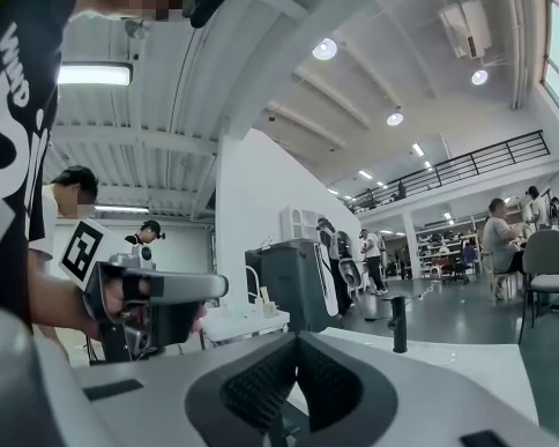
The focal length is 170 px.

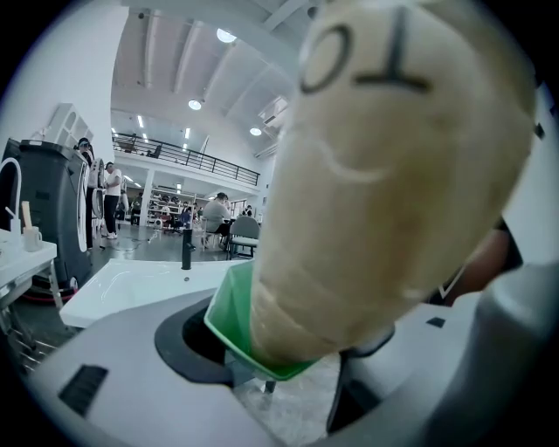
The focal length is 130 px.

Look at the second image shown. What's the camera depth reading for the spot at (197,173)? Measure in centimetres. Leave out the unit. 466
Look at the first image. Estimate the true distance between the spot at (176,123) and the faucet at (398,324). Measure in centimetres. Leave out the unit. 281
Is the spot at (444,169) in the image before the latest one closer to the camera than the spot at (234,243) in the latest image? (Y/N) N
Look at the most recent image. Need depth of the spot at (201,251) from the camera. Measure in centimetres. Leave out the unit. 253
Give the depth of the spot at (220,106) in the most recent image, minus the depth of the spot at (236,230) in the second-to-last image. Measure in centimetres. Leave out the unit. 221
